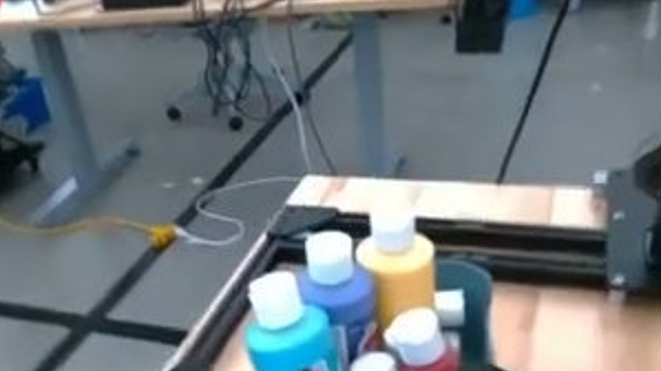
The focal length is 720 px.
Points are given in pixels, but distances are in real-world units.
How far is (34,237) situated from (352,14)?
148.9 cm

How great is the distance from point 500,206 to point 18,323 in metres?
1.809

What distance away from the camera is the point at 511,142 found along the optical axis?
114.68 inches

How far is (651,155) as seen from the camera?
59.4 centimetres

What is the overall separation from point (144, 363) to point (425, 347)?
5.420 ft

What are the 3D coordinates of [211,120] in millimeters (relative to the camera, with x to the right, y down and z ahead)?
(-580, -306, 3456)

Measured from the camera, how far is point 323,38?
4.240 m

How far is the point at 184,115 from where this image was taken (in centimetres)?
353.8

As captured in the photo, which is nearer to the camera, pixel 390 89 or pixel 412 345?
pixel 412 345

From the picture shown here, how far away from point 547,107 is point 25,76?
93.04 inches

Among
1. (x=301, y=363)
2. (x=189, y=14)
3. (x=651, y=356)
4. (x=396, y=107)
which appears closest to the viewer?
(x=301, y=363)

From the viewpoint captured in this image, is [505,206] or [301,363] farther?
[505,206]

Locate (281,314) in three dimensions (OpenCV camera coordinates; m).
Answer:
(-0.027, 0.071, 0.388)

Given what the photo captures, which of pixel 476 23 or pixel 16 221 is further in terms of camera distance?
pixel 16 221

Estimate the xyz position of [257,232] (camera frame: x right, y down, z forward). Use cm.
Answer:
(-26.0, 16.9, 249.2)

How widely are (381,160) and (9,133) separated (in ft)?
5.269

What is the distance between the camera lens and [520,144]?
2912mm

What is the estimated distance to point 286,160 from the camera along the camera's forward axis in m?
3.021

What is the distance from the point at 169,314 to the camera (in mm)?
2102

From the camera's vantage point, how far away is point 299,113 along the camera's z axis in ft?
11.154

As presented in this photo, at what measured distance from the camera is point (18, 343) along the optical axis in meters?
2.015

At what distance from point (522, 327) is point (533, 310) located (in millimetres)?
26

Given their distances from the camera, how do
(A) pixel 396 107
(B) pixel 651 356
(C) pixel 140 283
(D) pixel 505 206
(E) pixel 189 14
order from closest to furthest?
(B) pixel 651 356
(D) pixel 505 206
(E) pixel 189 14
(C) pixel 140 283
(A) pixel 396 107
